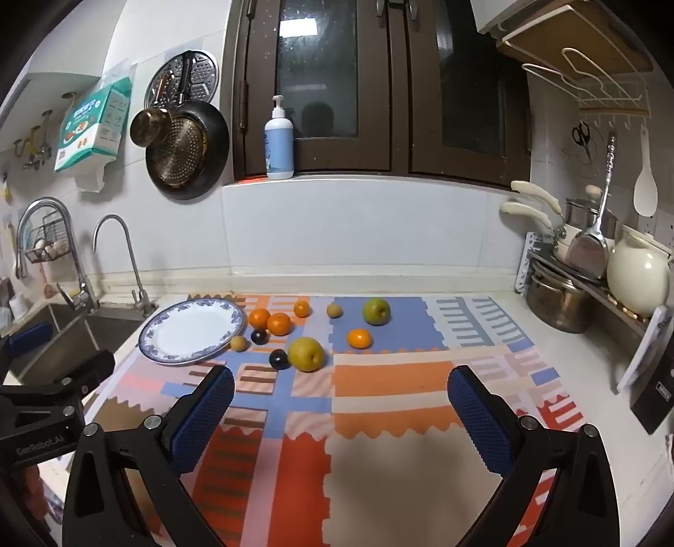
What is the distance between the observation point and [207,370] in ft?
1.11

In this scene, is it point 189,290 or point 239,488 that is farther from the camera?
point 189,290

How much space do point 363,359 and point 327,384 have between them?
0.07 meters

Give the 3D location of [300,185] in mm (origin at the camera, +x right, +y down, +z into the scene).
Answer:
(-82, -208, 484)

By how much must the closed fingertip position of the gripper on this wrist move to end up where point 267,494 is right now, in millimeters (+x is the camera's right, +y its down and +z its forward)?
(-72, 160, 56)

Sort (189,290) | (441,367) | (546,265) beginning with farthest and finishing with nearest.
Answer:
(189,290) > (546,265) > (441,367)

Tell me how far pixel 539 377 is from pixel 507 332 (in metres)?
0.13

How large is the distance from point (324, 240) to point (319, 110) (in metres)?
0.30

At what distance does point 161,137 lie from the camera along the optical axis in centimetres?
37.0

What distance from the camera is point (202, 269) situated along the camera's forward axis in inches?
22.15

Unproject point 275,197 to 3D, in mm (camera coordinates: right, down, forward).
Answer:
(-134, -187, 494)

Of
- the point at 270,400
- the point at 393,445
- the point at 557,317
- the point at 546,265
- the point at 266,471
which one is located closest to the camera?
the point at 266,471

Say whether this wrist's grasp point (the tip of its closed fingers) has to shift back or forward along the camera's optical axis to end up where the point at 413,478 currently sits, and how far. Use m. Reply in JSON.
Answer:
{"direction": "forward", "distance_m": 0.073}

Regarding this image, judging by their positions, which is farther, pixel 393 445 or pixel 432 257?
pixel 432 257

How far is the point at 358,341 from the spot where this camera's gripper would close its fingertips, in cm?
26.5

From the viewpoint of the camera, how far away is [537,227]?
51.0 centimetres

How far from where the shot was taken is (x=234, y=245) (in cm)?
53.9

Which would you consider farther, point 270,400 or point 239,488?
point 270,400

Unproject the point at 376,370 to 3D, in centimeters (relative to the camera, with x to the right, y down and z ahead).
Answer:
(5.0, 11.4, 35.4)

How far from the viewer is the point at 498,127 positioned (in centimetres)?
46.9

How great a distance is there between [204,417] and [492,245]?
0.63 m

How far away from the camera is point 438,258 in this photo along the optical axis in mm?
554

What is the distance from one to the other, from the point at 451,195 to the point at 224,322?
0.52 metres

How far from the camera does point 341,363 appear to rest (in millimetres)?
368

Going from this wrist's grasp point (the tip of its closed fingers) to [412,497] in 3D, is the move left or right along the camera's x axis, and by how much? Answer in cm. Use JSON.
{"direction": "right", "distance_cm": 6.7}

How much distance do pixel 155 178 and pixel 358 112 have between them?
47.1 cm

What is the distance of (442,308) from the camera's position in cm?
50.5
